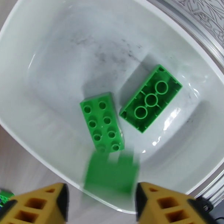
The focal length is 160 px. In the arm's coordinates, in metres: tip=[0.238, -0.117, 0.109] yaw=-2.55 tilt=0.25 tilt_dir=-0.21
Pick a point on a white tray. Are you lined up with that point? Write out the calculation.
White tray: at (32, 44)
Spot straight below the gripper: (119, 141)
Error right in the picture ≈ -0.106 m
Error up in the picture ≈ 0.107 m
Picture right, in the arm's axes = (cos(yaw), sin(yaw)) = (cos(-2.55), sin(-2.55)) = (-0.830, -0.558)
Picture up, in the arm's axes = (-sin(yaw), cos(yaw)) = (0.558, -0.830)
Move = error right × picture right + error up × picture up = -0.106 × (-0.830, -0.558) + 0.107 × (0.558, -0.830) = (0.148, -0.030) m
New position = tip + move = (0.238, -0.117) + (0.148, -0.030) = (0.386, -0.147) m
Length of the move = √(0.148² + (-0.030)²) = 0.151 m
Lined up (within 0.02 m)? 0.151 ≥ 0.02, so no
